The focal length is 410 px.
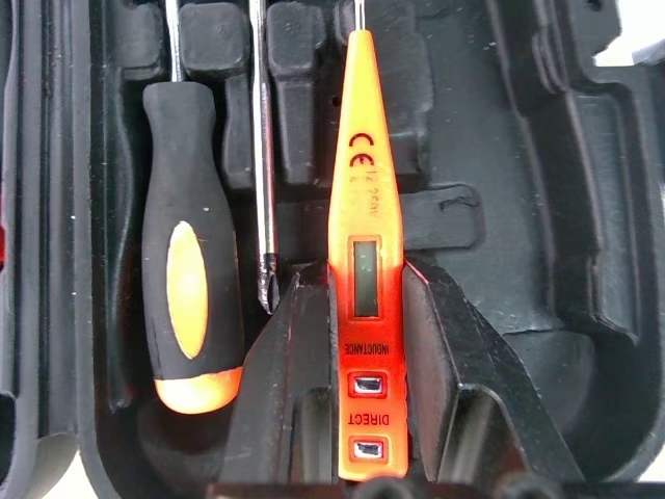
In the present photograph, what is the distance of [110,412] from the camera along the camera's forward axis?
0.308 ft

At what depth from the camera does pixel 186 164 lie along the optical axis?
10.1 centimetres

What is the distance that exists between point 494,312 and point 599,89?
0.06 metres

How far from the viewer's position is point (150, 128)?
10.8 cm

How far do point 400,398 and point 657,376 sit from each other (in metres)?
0.06

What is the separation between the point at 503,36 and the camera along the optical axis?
125 millimetres

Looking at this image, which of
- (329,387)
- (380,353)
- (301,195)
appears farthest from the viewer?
(301,195)

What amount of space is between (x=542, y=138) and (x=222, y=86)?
91mm

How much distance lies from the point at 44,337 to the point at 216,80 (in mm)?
76

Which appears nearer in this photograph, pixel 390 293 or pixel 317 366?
pixel 317 366

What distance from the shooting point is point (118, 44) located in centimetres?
10.7

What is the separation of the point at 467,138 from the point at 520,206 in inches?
1.01

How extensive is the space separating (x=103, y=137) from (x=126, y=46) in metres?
0.03

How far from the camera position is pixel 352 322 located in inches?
3.48

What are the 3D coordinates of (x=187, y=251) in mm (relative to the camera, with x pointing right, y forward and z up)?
(-34, 95, 0)

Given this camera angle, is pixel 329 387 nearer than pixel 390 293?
Yes

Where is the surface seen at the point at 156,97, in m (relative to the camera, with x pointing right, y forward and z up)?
(-0.044, 0.103, 0.039)

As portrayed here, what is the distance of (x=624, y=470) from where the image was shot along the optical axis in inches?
3.55

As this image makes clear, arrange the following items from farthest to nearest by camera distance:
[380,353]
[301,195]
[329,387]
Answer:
[301,195], [380,353], [329,387]

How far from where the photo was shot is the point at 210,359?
9.3cm

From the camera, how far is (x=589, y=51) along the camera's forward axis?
104 millimetres

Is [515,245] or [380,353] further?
[515,245]

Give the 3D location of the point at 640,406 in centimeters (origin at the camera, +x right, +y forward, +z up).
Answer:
(7.3, 9.6, -3.7)
